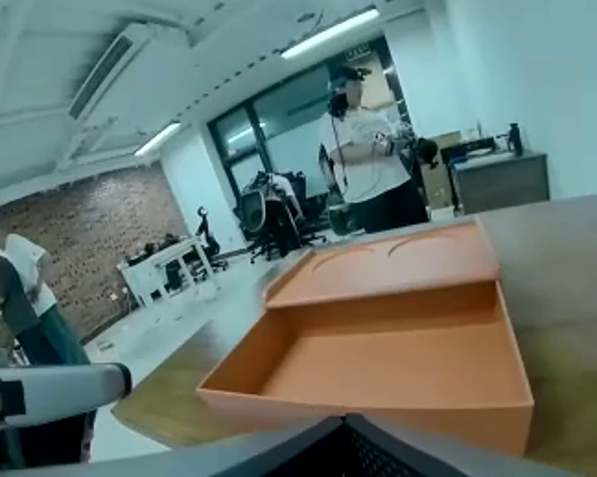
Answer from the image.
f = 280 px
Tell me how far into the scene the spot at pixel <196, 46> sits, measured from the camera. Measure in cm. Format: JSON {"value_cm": 268.2}
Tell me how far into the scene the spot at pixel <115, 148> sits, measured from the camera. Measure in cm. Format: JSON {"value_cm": 457.3}
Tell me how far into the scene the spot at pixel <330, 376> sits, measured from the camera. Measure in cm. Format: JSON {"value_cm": 24.4}
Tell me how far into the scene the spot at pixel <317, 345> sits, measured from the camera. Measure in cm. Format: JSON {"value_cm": 29.9}
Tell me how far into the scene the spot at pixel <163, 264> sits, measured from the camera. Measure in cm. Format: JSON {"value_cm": 338.9}
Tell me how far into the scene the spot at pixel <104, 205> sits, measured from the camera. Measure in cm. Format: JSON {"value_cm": 472.9}
